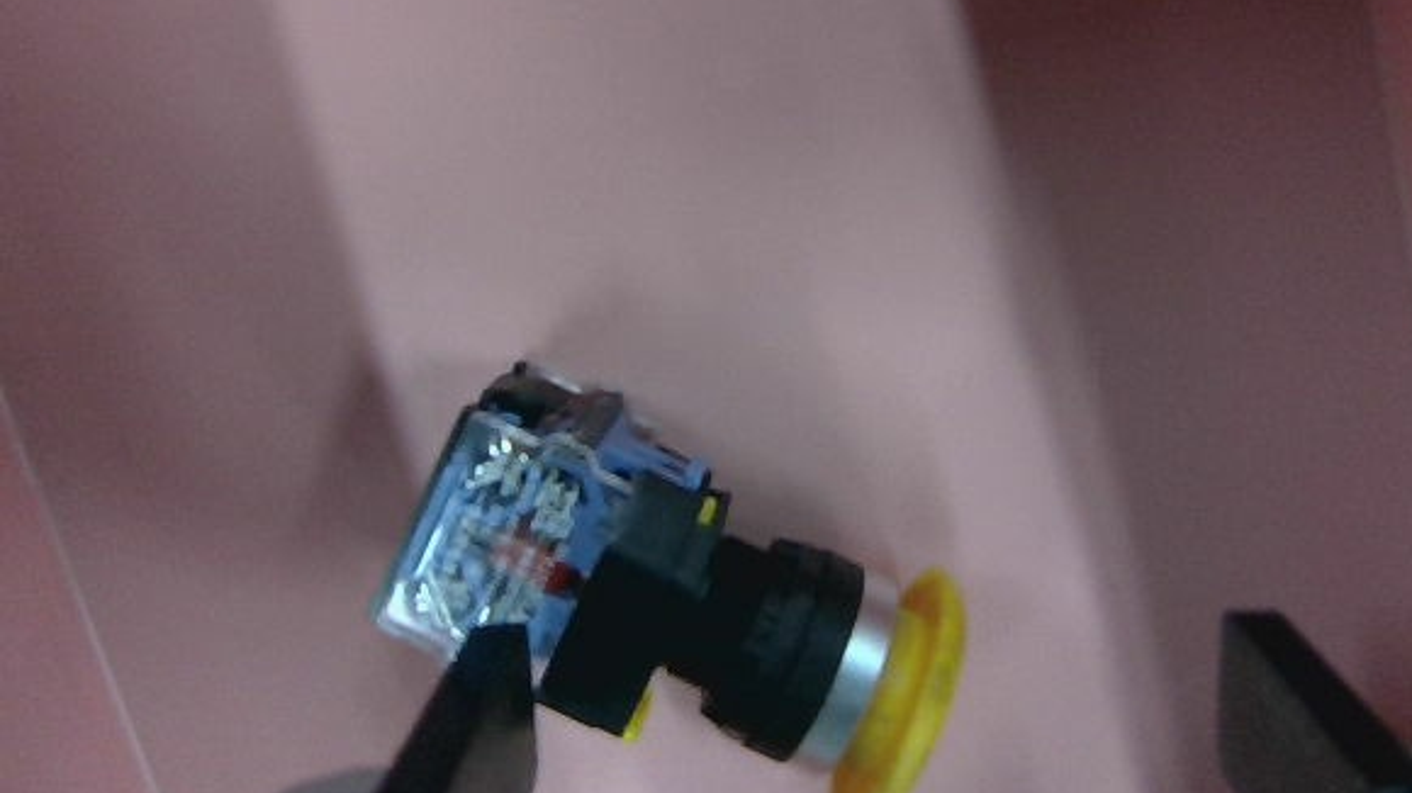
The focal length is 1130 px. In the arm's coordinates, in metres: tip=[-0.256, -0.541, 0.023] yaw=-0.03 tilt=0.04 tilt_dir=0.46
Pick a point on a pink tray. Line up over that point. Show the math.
Pink tray: at (609, 64)
Spot straight below the gripper: (867, 643)
Gap right in the image: about -0.036 m
Gap up in the image: about 0.084 m
Image right, in the arm's axes = (cos(yaw), sin(yaw)) = (cos(-0.03), sin(-0.03)) = (1.000, -0.030)
Image up, in the arm's axes = (-sin(yaw), cos(yaw)) = (0.030, 1.000)
Move = gap right * image right + gap up * image up = -0.036 * (1.000, -0.030) + 0.084 * (0.030, 1.000) = (-0.033, 0.085) m
Target = tip + move = (-0.256, -0.541) + (-0.033, 0.085) = (-0.289, -0.456) m
Length of the move = sqrt((-0.033)^2 + 0.085^2) = 0.091 m
Lined up to begin with (within 0.02 m)? 0.091 >= 0.02, so no
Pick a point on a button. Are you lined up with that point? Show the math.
Button: at (682, 602)
Spot straight below the gripper: (867, 643)
Gap right in the image: about -0.025 m
Gap up in the image: about 0.010 m
Image right, in the arm's axes = (cos(yaw), sin(yaw)) = (cos(-0.03), sin(-0.03)) = (1.000, -0.030)
Image up, in the arm's axes = (-sin(yaw), cos(yaw)) = (0.030, 1.000)
Move = gap right * image right + gap up * image up = -0.025 * (1.000, -0.030) + 0.010 * (0.030, 1.000) = (-0.025, 0.011) m
Target = tip + move = (-0.256, -0.541) + (-0.025, 0.011) = (-0.281, -0.530) m
Length of the move = sqrt((-0.025)^2 + 0.011^2) = 0.027 m
Lined up (within 0.02 m)? 0.027 >= 0.02, so no
